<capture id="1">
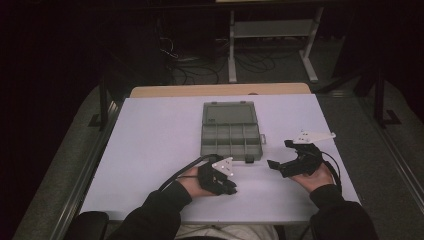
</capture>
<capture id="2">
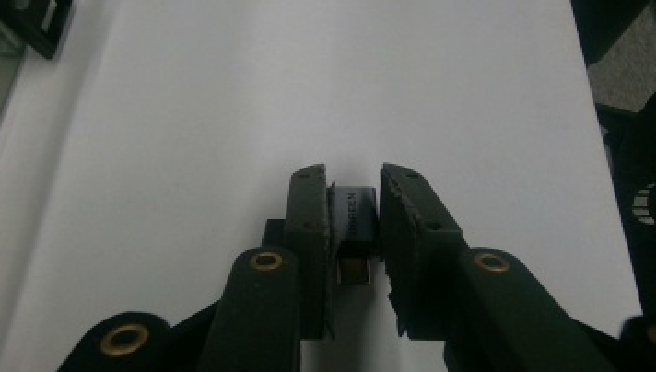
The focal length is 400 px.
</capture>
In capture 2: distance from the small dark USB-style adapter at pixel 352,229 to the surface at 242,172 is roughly 4.4 centimeters
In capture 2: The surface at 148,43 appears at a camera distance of 12.9 centimeters.
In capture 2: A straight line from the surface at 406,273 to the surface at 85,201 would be 9.1 centimeters long.
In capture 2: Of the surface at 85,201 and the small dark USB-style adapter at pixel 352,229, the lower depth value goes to the small dark USB-style adapter at pixel 352,229.
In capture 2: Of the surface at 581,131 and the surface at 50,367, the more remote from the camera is the surface at 581,131.
